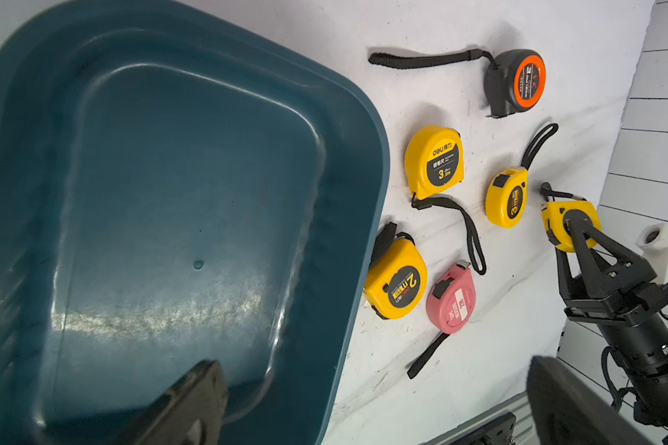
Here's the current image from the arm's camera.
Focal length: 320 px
### From the fingertips, how far forward (along the gripper axis) is the pink tape measure at pixel (452,298)?
Options: 19.1 centimeters | 6.1 centimeters | 33.8 centimeters | 10.8 centimeters
19.1 centimeters

